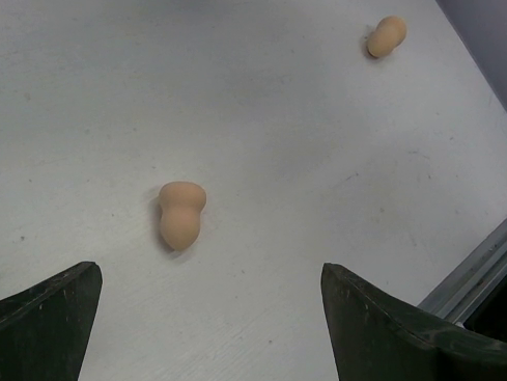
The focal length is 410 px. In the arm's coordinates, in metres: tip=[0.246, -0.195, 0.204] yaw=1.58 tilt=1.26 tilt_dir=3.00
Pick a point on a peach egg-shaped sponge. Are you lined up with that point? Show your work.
Peach egg-shaped sponge: pixel (180, 213)
Going straight down, the gripper lands at: (117, 323)
Gap right in the image ≈ 0.036 m
Gap up in the image ≈ 0.084 m
Image right, in the arm's axes = (cos(yaw), sin(yaw)) = (cos(1.58), sin(1.58)) = (-0.009, 1.000)
Image up, in the arm's axes = (-sin(yaw), cos(yaw)) = (-1.000, -0.009)
Move = gap right × image right + gap up × image up = 0.036 × (-0.009, 1.000) + 0.084 × (-1.000, -0.009) = (-0.084, 0.035) m
Goal = tip + move = (0.246, -0.195) + (-0.084, 0.035) = (0.162, -0.160) m
Distance to move = √((-0.084)² + 0.035²) = 0.091 m
Lined up (within 0.02 m)? 0.091 ≥ 0.02, so no
